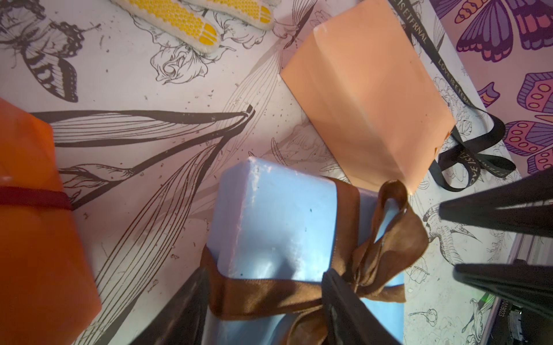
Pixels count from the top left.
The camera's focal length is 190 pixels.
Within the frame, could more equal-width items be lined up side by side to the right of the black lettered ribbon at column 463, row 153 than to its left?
no
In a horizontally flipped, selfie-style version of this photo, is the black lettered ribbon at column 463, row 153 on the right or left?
left
